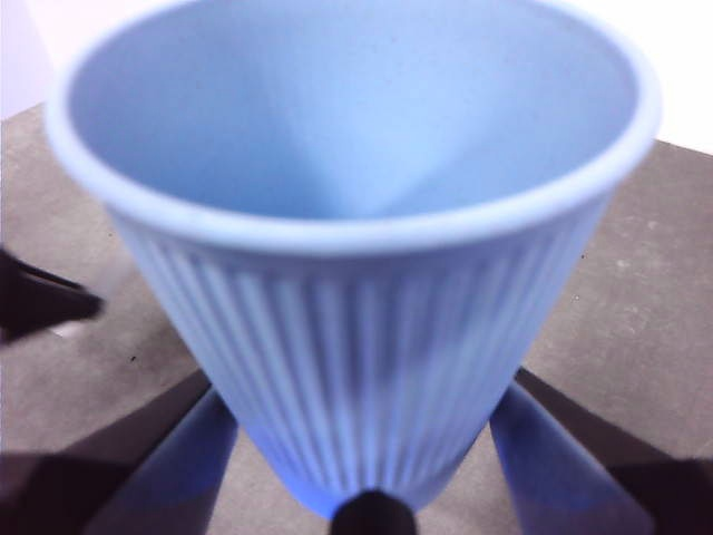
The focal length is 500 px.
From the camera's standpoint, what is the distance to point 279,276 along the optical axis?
0.050 metres

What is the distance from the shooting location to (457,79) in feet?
0.328

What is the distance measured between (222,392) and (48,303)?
0.290 metres

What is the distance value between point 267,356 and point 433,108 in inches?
2.67

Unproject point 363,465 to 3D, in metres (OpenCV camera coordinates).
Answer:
(0.000, 0.034, 0.087)

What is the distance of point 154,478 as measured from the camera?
0.055 m

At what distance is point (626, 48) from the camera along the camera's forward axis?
0.067 m

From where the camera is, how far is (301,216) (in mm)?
125

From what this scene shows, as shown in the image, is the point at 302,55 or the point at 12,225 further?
the point at 12,225

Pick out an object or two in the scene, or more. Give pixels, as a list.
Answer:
- cup [357,222]

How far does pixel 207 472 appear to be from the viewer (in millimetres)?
56

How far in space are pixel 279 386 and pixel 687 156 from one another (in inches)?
29.85

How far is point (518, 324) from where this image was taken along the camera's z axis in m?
0.066

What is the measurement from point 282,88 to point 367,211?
0.037 metres

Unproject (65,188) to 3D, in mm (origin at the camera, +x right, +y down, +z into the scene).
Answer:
(-373, -96, 627)

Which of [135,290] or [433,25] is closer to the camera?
[433,25]

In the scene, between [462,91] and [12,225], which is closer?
[462,91]

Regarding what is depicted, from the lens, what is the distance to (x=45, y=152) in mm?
686
